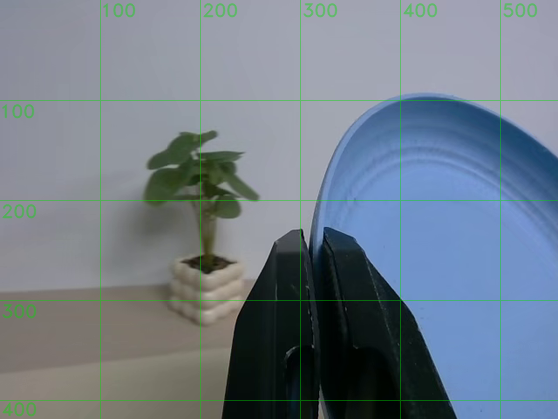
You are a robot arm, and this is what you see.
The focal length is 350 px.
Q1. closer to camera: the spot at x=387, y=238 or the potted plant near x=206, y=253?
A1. The closer one is the spot at x=387, y=238.

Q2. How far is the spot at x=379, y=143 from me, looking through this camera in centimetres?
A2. Roughly 15.0 centimeters from the viewpoint.

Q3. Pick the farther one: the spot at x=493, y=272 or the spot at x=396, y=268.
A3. The spot at x=493, y=272, it's more distant.

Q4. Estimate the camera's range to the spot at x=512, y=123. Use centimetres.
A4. Maybe 17.6 centimeters.

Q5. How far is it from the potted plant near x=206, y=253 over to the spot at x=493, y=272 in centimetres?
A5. ~42.8 centimeters

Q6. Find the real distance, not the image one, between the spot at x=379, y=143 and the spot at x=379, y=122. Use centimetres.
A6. 0.9 centimeters

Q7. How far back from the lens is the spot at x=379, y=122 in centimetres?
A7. Roughly 14.6 centimeters from the viewpoint.

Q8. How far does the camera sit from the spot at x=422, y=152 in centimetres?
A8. The camera is 16.5 centimeters from the spot at x=422, y=152.

